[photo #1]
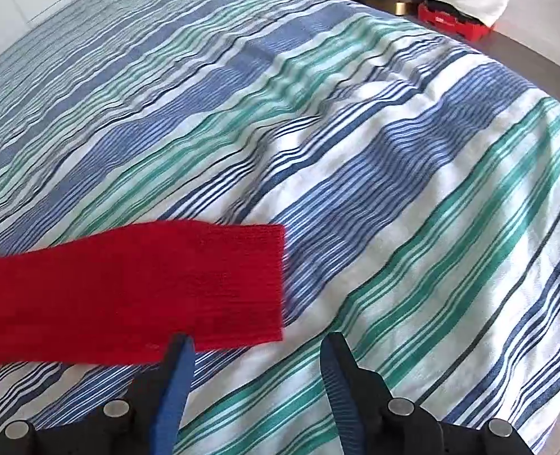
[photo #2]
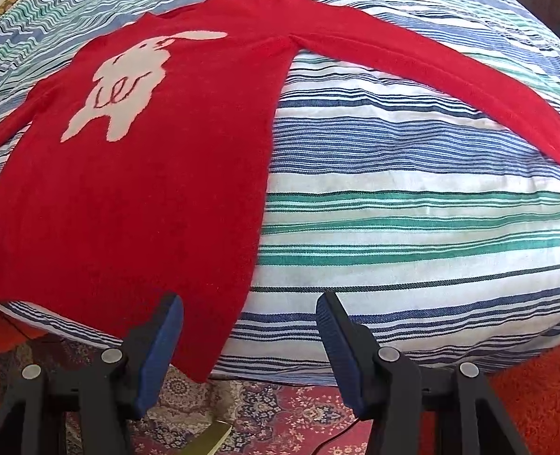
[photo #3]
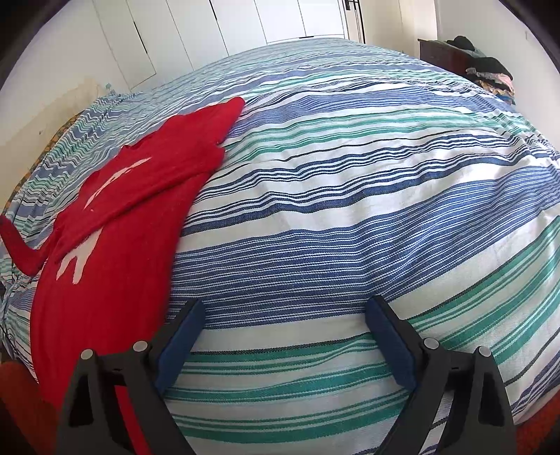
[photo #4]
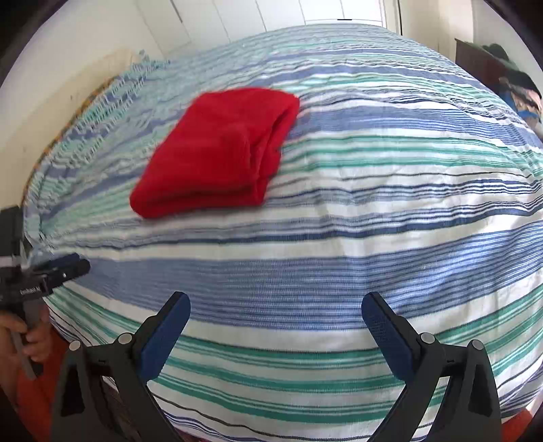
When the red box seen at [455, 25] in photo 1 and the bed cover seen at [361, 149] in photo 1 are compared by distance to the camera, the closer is the bed cover.
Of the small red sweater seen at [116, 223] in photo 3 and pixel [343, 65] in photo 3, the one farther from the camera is pixel [343, 65] in photo 3.
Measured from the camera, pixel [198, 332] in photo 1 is 173 millimeters away.
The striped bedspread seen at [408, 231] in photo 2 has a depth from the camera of 152 millimeters.
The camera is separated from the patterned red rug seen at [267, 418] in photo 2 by 516 millimeters.
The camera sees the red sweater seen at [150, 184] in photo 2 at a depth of 183 millimeters.
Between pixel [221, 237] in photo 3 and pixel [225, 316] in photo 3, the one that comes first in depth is pixel [225, 316] in photo 3.
